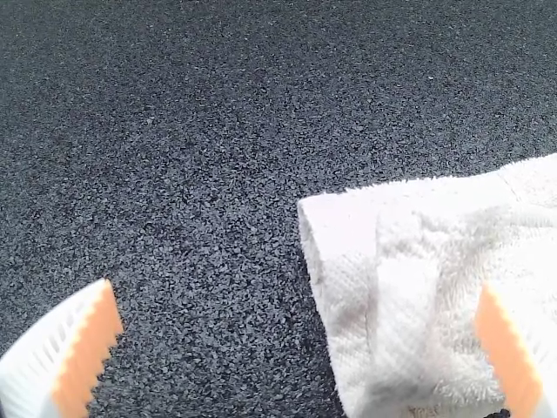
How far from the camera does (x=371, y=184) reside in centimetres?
20.3

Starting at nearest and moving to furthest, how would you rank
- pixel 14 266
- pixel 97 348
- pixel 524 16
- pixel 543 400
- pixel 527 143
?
pixel 543 400
pixel 97 348
pixel 14 266
pixel 527 143
pixel 524 16

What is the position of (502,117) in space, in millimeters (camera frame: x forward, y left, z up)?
(226, -104, 52)

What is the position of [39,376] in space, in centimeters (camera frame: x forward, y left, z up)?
(7.6, 5.3, -3.2)

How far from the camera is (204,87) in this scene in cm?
23.2

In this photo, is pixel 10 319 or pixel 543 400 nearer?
pixel 543 400

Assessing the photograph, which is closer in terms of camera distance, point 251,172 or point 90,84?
point 251,172

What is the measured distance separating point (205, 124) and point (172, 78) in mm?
41

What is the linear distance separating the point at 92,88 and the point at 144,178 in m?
0.078

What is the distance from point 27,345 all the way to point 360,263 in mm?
103

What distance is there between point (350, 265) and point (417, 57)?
15.0cm

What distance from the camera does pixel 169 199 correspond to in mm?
197

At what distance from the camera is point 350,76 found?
237mm

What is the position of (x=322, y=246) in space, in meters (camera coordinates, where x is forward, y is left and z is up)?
(0.156, -0.006, -0.009)

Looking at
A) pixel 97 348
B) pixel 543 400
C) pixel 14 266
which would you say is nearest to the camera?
pixel 543 400

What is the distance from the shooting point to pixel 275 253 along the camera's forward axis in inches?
7.30

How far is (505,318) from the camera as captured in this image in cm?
10.3

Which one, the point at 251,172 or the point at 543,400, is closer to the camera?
the point at 543,400

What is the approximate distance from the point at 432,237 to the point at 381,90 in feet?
0.362

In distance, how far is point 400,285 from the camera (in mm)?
138

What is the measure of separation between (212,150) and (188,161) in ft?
0.040

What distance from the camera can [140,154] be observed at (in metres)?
0.209

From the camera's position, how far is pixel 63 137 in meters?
0.216
